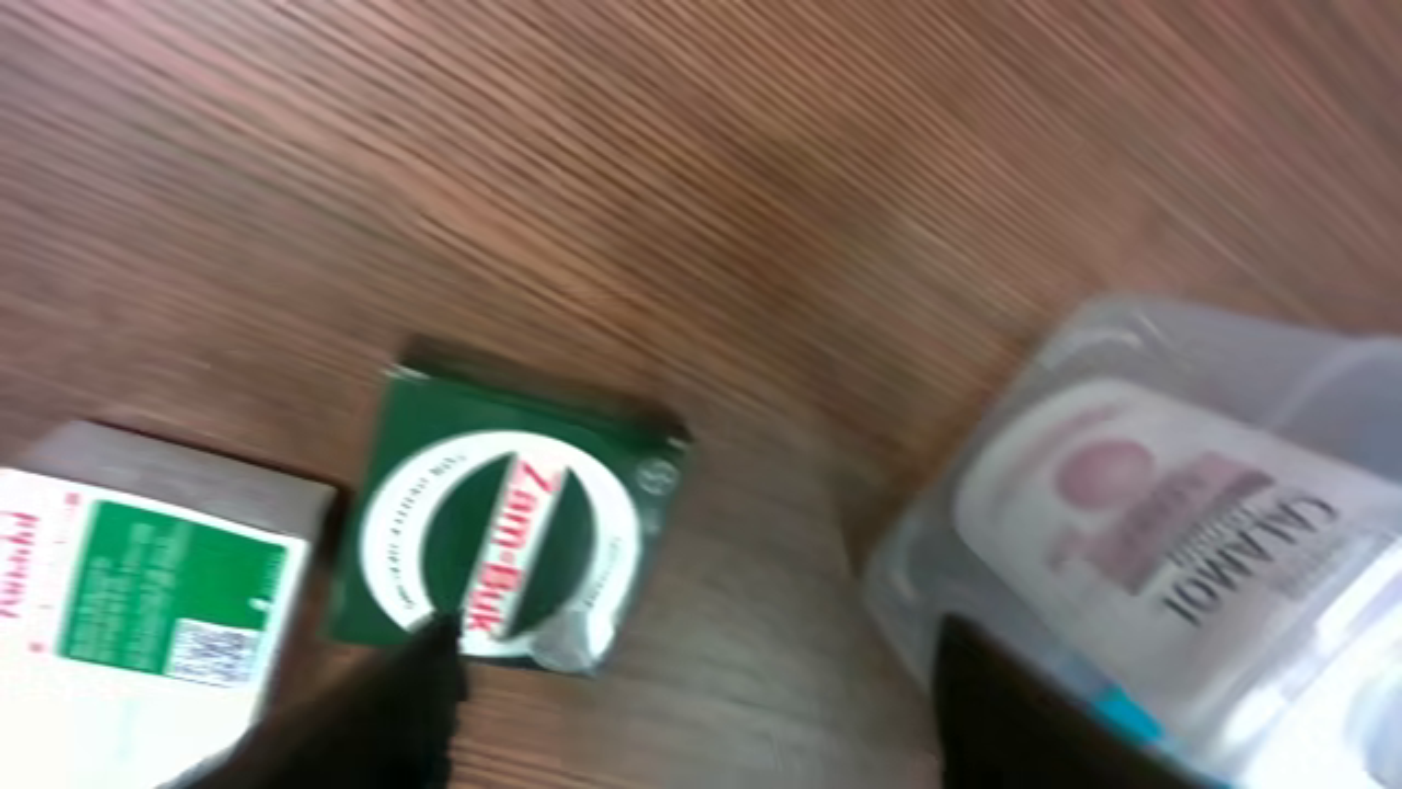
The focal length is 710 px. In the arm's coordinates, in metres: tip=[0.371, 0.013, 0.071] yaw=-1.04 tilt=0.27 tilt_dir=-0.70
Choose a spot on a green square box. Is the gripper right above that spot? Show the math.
Green square box: at (522, 474)
Going straight down, the gripper lands at: (627, 461)
Offset right in the picture: about -0.021 m
Offset up in the picture: about 0.000 m
Picture right, in the arm's axes = (cos(yaw), sin(yaw)) = (cos(-1.04), sin(-1.04)) = (0.506, -0.862)
Picture up, in the arm's axes = (-sin(yaw), cos(yaw)) = (0.862, 0.506)
Move = offset right * picture right + offset up * picture up = -0.021 * (0.506, -0.862) + 0.000 * (0.862, 0.506) = (-0.011, 0.018) m
Goal = tip + move = (0.371, 0.013) + (-0.011, 0.018) = (0.360, 0.031) m
Length of the move = sqrt((-0.011)^2 + 0.018^2) = 0.021 m
Lined up (within 0.02 m)? 0.021 >= 0.02, so no
